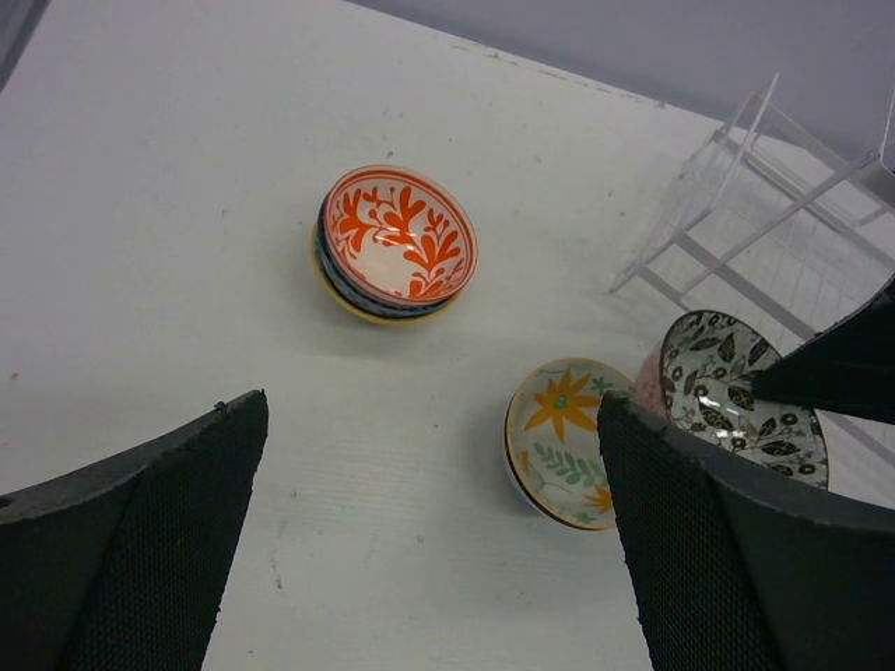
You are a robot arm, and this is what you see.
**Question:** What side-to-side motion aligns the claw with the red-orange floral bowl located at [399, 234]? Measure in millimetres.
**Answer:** left by 36 millimetres

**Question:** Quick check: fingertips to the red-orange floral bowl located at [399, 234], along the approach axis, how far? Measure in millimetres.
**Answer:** 274 millimetres

